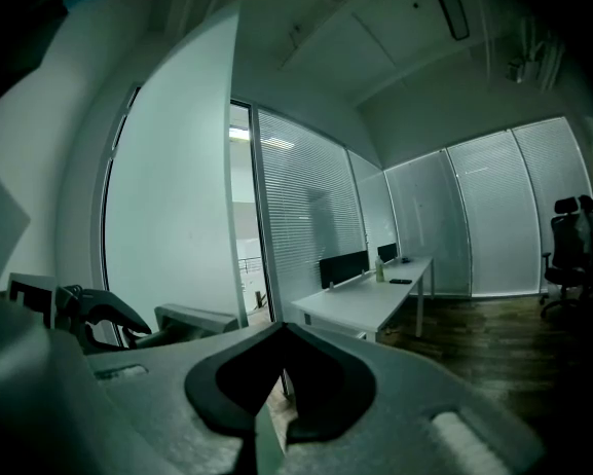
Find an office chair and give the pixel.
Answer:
(570, 238)

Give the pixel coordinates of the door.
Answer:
(178, 206)

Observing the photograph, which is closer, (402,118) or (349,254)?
(349,254)

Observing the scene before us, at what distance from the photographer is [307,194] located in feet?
3.971

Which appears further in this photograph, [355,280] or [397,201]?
[397,201]

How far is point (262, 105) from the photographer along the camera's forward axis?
1.015 meters

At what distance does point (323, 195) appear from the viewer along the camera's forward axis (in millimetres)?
1325

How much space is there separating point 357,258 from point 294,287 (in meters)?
0.749

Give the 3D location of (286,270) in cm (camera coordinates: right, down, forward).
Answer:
(-6.7, 22.1, 100.4)

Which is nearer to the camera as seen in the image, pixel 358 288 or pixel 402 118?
pixel 358 288

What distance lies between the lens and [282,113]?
3.719ft

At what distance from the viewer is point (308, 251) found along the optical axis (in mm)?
1144

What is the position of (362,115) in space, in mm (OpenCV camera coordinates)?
(1250, -2264, 2362)

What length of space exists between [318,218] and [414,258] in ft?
5.116

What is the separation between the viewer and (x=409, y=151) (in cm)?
197.5

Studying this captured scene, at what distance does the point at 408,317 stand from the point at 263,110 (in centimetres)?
286.1

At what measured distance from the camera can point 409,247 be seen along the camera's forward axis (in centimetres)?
221.8

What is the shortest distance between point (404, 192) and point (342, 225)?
163.8cm

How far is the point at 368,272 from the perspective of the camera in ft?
5.006
